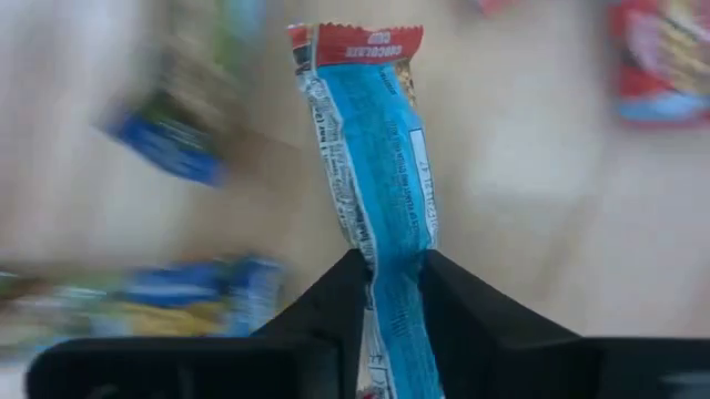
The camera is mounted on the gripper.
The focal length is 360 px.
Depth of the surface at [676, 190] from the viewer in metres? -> 0.118
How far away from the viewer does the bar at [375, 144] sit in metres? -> 0.094
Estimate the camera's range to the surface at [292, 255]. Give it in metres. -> 0.136
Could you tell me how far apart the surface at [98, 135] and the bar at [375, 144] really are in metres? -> 0.116
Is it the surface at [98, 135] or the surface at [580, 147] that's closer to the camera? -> surface at [580, 147]
